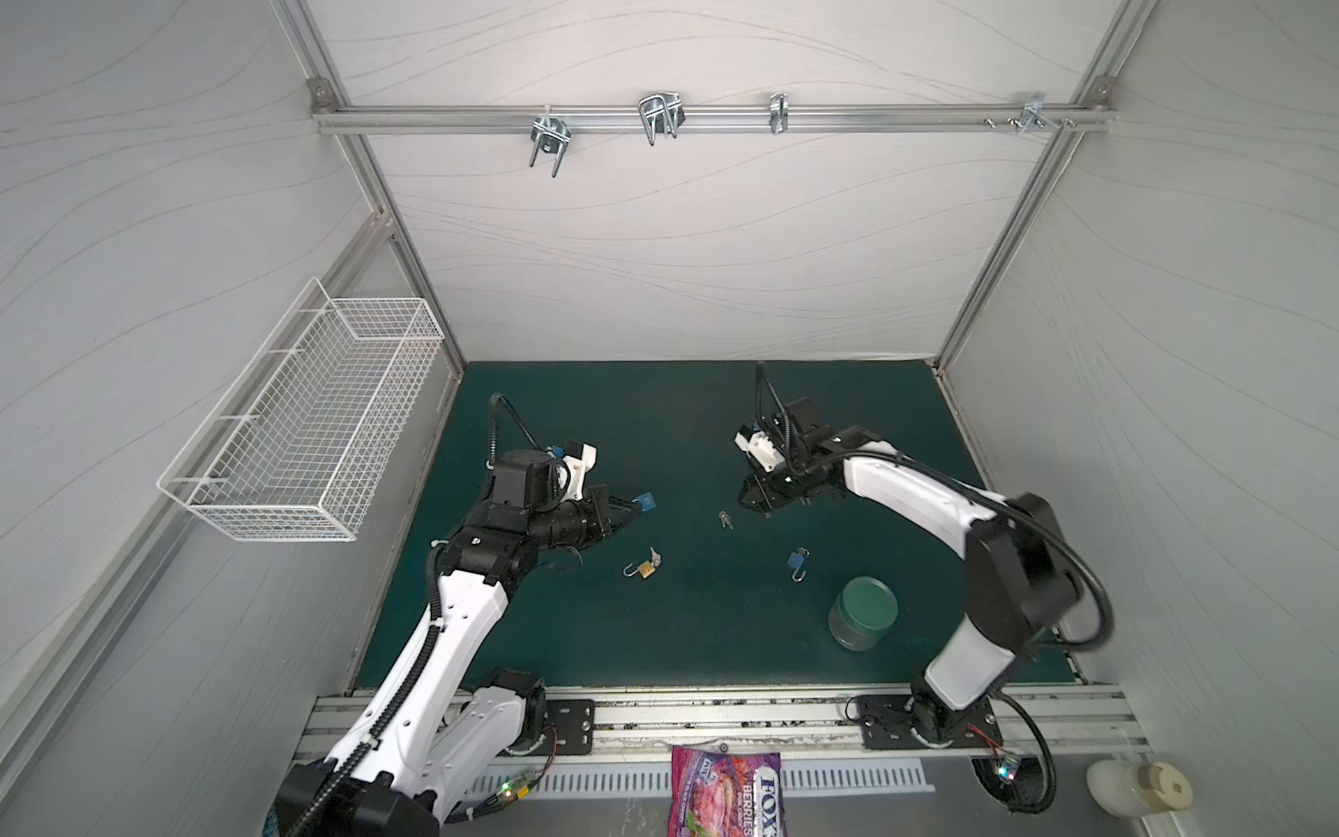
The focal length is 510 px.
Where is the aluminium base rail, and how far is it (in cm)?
(634, 720), 76.3 cm
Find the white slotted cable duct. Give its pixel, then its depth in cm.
(875, 777), 71.8 cm
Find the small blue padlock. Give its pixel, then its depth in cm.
(796, 559), 91.7 cm
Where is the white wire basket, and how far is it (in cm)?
(299, 448), 69.2 cm
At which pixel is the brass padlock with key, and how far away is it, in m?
(646, 570), 0.902 m
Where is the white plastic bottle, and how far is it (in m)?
(1129, 789), 0.648 m
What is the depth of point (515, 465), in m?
0.58
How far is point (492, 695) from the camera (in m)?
0.63
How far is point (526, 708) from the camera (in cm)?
64.9
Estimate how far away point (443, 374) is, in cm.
122.7
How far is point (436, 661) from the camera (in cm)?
45.4
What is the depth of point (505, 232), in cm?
100.6
